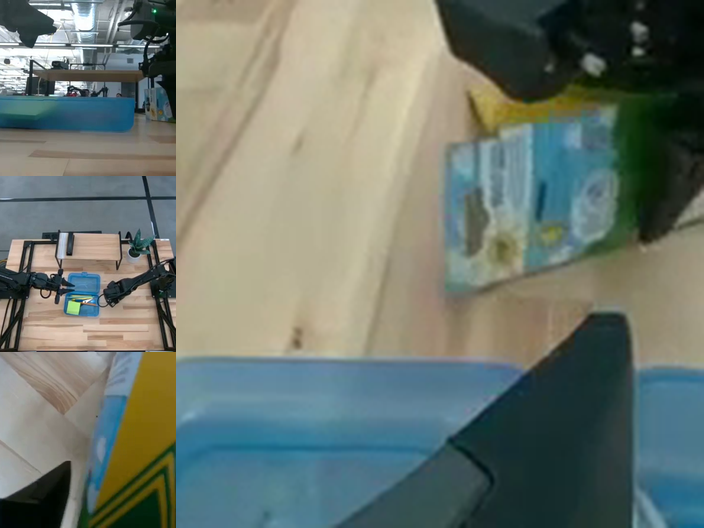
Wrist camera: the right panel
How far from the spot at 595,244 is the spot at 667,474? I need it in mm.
107 millimetres.
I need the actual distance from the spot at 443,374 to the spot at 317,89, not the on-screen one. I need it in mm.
213 millimetres.
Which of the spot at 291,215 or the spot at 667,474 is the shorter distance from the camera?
The spot at 667,474.
